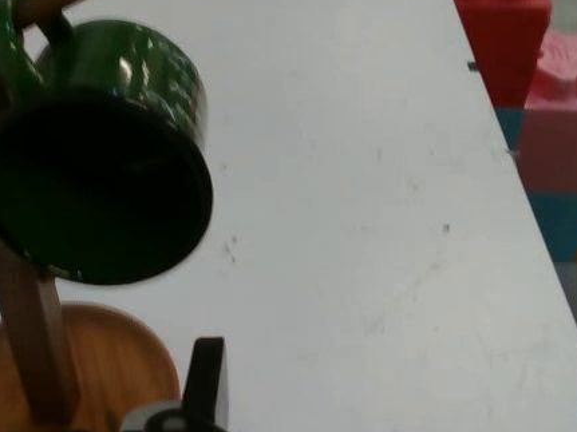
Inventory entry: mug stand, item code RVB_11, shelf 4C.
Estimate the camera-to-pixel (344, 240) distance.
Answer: approx. 609 mm
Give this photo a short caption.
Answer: Mug hanging above a white table
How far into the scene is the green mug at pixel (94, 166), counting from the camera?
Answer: approx. 355 mm
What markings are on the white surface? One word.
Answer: Scuffs
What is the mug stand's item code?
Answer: The mug stand's item code is RVB_11.
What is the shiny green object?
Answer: A mug
